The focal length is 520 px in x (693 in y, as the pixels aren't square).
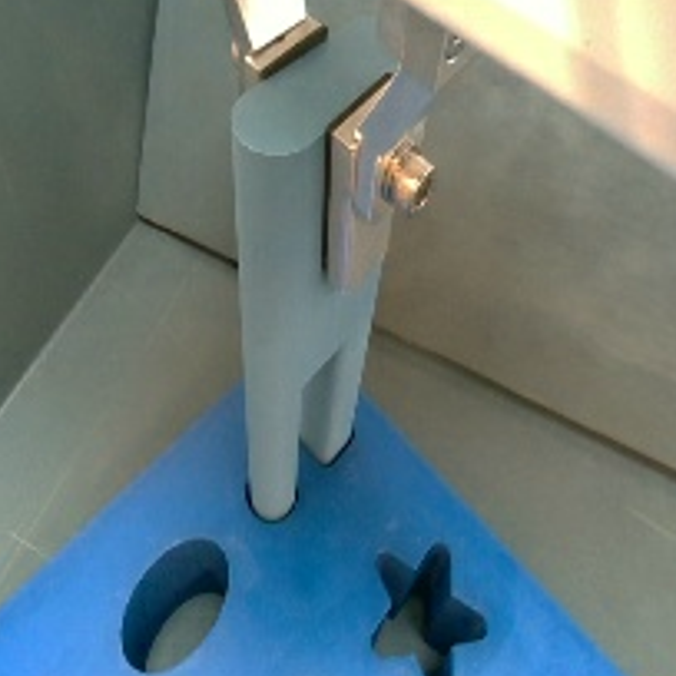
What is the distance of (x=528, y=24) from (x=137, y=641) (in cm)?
22.0

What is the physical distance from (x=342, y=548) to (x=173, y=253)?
21.5 cm

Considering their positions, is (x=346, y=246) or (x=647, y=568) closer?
(x=346, y=246)

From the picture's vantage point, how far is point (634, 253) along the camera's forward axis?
303 millimetres

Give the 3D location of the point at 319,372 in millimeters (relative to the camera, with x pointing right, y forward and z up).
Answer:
(-8, 205, -10)

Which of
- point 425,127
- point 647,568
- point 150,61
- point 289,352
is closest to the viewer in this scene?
point 289,352

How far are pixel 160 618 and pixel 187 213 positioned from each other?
21.0 centimetres

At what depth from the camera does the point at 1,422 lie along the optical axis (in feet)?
0.915

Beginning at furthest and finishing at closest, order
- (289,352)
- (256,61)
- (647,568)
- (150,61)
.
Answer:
(150,61), (647,568), (289,352), (256,61)

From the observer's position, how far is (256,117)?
0.119 m

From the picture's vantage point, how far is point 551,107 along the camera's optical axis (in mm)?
306

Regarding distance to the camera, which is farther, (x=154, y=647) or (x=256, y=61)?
(x=154, y=647)

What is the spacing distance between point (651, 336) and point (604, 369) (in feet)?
0.090

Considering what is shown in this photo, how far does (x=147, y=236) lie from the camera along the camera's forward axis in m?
0.363

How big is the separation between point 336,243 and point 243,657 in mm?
126

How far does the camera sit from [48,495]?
10.32 inches

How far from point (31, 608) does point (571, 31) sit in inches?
8.64

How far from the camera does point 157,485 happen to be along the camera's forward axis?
0.723ft

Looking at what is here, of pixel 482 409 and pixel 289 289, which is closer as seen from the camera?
pixel 289 289

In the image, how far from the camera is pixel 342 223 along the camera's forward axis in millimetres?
132

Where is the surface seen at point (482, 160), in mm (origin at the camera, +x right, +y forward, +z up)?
(86, 316, 80)

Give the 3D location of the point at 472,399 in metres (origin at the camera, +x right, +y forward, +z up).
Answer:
(0.081, 0.324, -0.028)

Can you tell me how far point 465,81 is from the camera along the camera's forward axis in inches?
12.32
